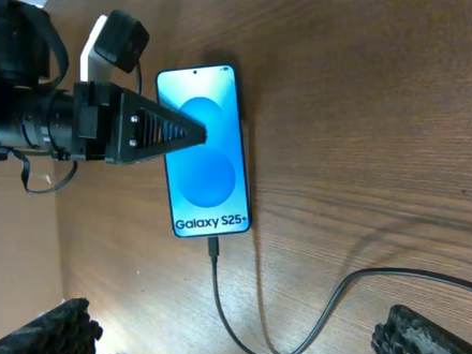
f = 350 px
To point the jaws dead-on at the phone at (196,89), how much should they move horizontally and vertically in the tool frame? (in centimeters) left: 4.3 / up: 2.3
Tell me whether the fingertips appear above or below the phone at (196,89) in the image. below
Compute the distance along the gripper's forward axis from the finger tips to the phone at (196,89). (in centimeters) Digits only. 26.3
